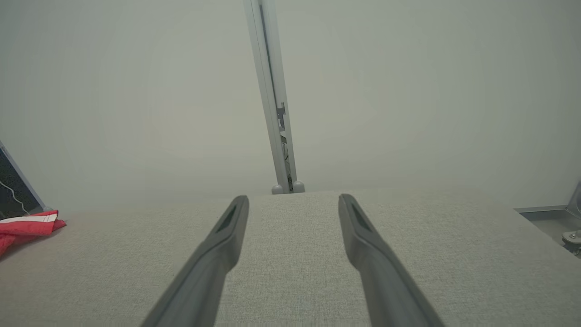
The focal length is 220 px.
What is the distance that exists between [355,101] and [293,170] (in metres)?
0.282

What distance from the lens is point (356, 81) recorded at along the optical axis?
60.8 cm

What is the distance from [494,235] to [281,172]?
56.3cm

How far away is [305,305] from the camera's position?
226 millimetres

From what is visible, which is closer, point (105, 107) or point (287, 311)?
point (287, 311)

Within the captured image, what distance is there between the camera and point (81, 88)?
657 mm

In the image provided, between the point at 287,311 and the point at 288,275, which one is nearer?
the point at 287,311

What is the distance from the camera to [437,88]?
1.955 feet

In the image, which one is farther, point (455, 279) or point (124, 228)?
point (124, 228)

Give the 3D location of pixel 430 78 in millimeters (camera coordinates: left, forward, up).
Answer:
(-376, 587, 274)

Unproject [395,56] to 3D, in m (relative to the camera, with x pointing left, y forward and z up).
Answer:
(-0.275, 0.572, 0.323)

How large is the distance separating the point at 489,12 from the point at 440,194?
19.51 inches

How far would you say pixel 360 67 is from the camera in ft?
1.941

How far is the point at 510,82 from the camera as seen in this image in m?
0.569

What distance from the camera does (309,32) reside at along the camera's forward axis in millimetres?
565

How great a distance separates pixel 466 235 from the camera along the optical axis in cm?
28.9

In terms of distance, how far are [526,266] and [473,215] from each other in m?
0.101
